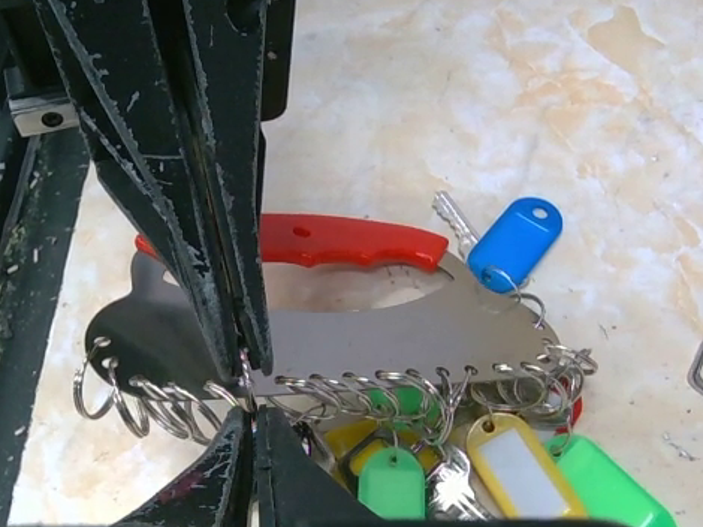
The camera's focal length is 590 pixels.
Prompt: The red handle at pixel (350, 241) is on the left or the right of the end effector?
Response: right

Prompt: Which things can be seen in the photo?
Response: There is a black gripper, a flat metal holder with a handle, metal rings, keys and plastic key tags on a pale mottled surface.

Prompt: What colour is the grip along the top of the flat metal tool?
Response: The grip is red.

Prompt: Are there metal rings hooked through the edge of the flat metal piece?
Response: Yes, a row of metal rings is hooked along its lower edge.

